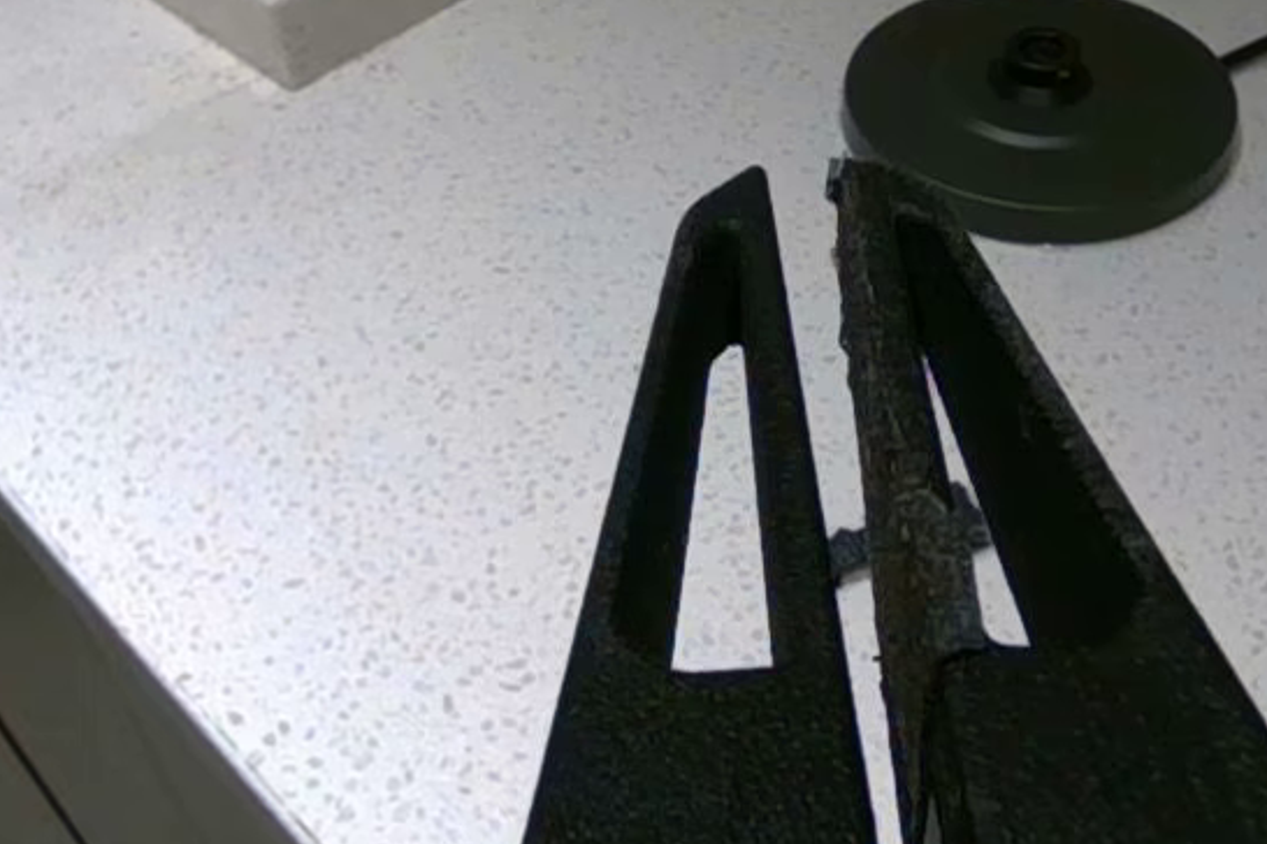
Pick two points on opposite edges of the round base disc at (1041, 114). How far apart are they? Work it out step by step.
Physical size ≈ 14.0 cm
Opposite edges: (841, 114), (1240, 114)
Apparent size = 1240 − 841 = 399 px
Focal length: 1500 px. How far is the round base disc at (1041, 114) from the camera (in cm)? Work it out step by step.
Distance = focal length × physical size / apparent size = 1500 × 14.0 / 399 = 52.6 cm
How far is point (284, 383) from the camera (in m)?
0.47
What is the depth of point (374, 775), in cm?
36.8
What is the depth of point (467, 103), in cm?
57.5
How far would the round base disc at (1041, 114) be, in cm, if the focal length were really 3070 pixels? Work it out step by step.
Distance = focal length × physical size / apparent size = 3070 × 14.0 / 399 = 107.7 cm
